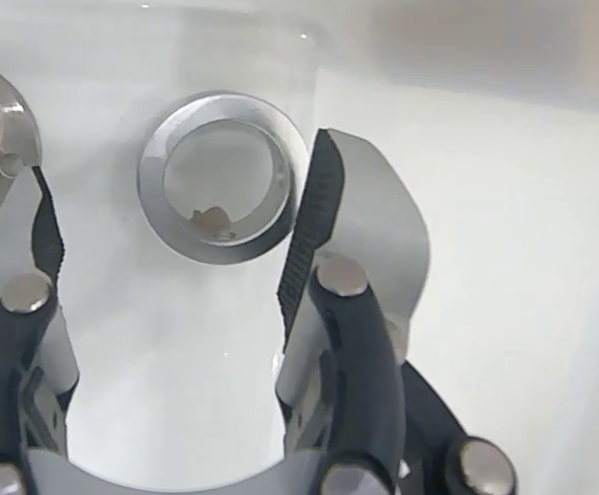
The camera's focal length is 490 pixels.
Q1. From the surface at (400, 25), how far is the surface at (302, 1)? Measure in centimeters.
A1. Around 3.3 cm

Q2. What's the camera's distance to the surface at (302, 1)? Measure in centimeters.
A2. Around 13.9 cm

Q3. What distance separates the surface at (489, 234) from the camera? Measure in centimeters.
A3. Around 19.3 cm

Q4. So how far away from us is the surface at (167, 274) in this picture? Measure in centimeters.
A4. Around 16.1 cm

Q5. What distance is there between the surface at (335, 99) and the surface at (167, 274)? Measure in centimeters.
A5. Around 7.9 cm

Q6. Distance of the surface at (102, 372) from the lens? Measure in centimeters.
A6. Around 16.8 cm

